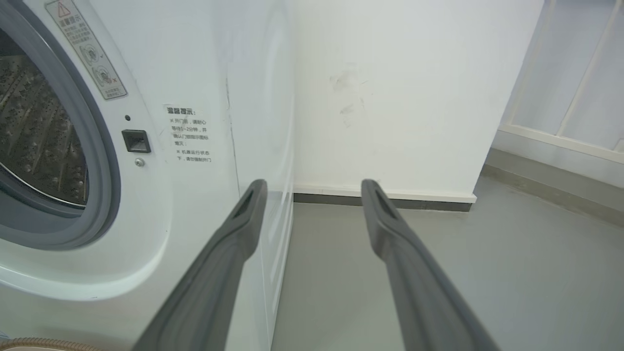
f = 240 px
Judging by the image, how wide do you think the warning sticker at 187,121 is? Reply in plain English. About 33 millimeters, judging by the image.
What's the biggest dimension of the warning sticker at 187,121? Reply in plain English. It measures roughly 49 millimeters.
